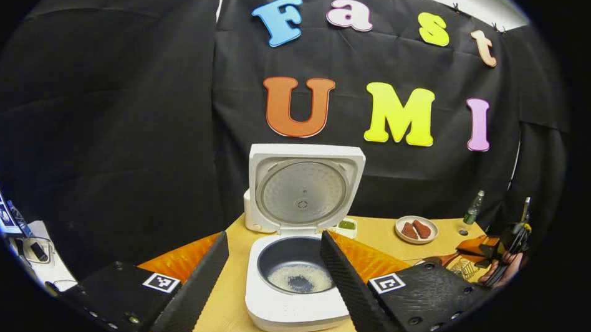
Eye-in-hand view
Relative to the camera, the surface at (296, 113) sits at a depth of 842 mm.
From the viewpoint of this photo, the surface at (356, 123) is 810 mm away.
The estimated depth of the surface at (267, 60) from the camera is 788 mm.
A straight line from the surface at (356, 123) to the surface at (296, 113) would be 267 mm long.
